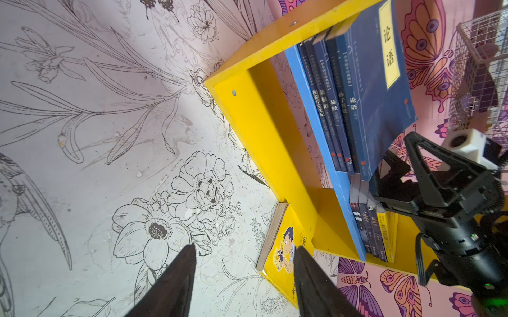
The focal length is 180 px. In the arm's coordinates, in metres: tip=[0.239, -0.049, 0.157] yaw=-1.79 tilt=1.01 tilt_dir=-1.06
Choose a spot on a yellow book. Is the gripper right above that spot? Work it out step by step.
Yellow book: pixel (283, 255)
Going straight down, the gripper lands at: (133, 219)
Gap right in the image ~ 0.298 m
Gap up in the image ~ -0.113 m
Image right, in the arm's axes = (cos(yaw), sin(yaw)) = (cos(-1.79), sin(-1.79)) = (-0.217, -0.976)
Image up, in the arm's axes = (-sin(yaw), cos(yaw)) = (0.976, -0.217)
Move = gap right * image right + gap up * image up = 0.298 * (-0.217, -0.976) + (-0.113) * (0.976, -0.217) = (-0.175, -0.266) m
New position = tip + move = (0.239, -0.049) + (-0.175, -0.266) = (0.064, -0.315) m
Distance to move = sqrt((-0.175)**2 + (-0.266)**2) = 0.318 m
Lined up (within 0.02 m)? 0.318 >= 0.02, so no
